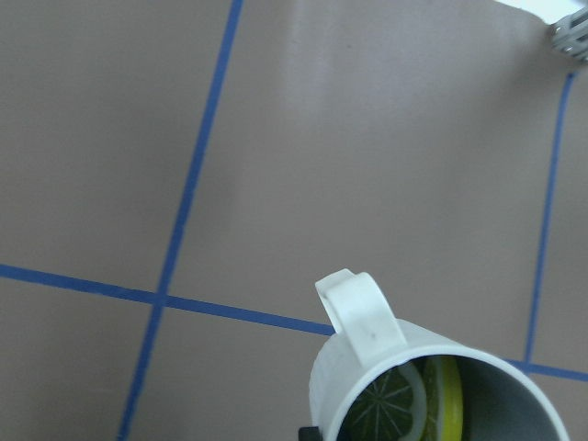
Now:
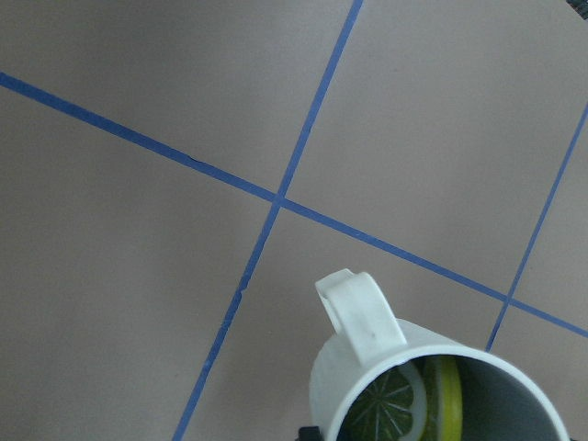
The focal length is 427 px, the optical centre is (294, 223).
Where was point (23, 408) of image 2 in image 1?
out of view
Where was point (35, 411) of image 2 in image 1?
out of view
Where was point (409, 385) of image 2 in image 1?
moved
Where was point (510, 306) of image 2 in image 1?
out of view
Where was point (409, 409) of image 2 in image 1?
moved
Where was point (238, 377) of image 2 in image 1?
out of view
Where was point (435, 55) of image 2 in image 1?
out of view
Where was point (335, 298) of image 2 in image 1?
moved
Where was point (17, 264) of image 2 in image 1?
out of view
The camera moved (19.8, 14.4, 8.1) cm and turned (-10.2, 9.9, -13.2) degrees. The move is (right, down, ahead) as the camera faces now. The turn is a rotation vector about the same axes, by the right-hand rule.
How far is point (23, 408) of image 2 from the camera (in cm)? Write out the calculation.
In image 1: out of view, so can't triangulate
Estimated depth ≈ 37.9 cm
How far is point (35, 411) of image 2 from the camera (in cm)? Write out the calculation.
In image 1: out of view, so can't triangulate
Estimated depth ≈ 38.3 cm
